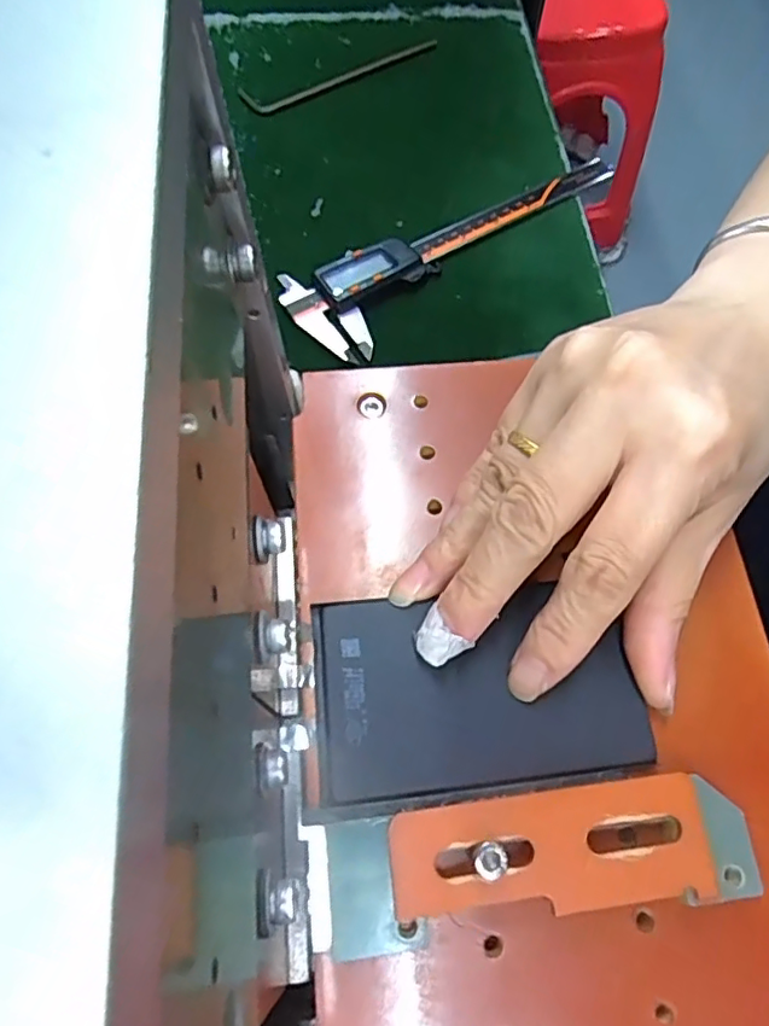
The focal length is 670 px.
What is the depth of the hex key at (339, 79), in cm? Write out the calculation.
Endpoints: (239, 99), (436, 48)
True size ≈ 14.1 cm
Apparent size = √((436 − 239)² + (99 − 48)²) = 203 px
Distance = focal length × true size / apparent size = 670 × 14.1 / 203 = 46.5 cm
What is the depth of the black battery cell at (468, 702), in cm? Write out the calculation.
Endpoints: (317, 707), (631, 676)
True size ≈ 8.9 cm
Apparent size = √((631 − 317)² + (707 − 676)²) = 316 px
Distance = focal length × true size / apparent size = 670 × 8.9 / 316 = 18.9 cm
